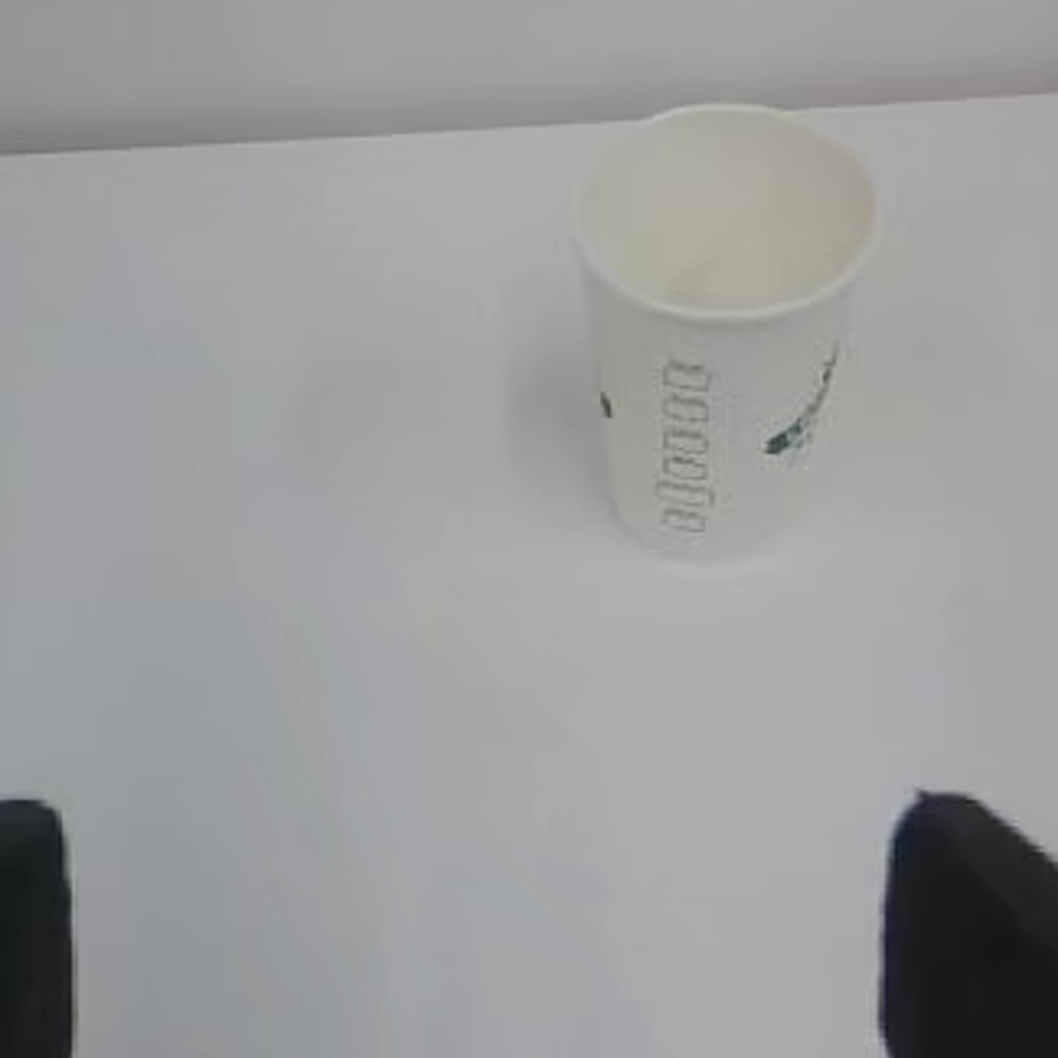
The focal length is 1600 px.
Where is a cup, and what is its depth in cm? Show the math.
Pixel: (723, 220)
Opposite edges: (637, 532), (759, 109)
Size in pixels = √((759 − 637)² + (532 − 109)²) = 440 px
Physical size ≈ 13.0 cm
Depth = focal length × physical size ÷ size in pixels = 1600 × 13.0 ÷ 440 = 47.3 cm
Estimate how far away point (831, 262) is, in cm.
44.7
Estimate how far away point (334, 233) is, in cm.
61.7
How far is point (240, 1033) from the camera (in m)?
0.405
